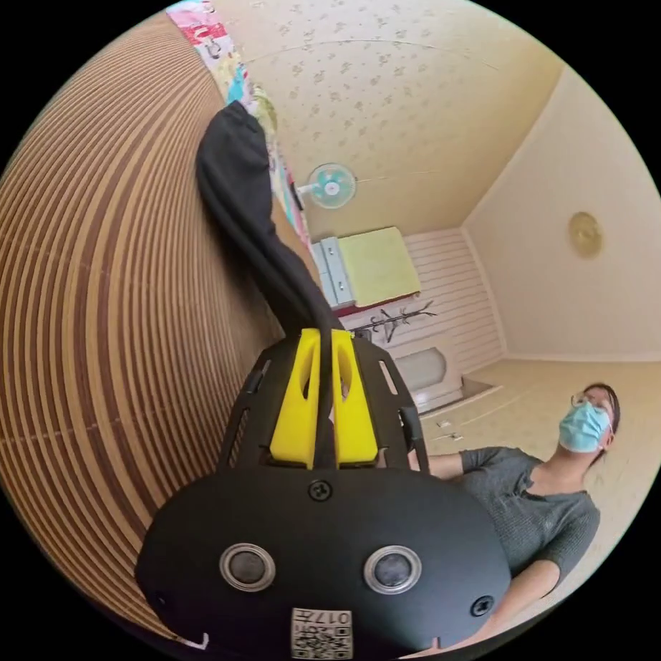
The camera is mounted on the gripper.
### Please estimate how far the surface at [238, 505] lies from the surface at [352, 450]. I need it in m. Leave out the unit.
0.04

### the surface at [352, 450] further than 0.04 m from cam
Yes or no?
Yes

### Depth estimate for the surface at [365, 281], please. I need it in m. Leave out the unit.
2.29

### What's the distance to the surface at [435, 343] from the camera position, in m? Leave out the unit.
2.51

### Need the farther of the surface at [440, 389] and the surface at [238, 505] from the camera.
surface at [440, 389]

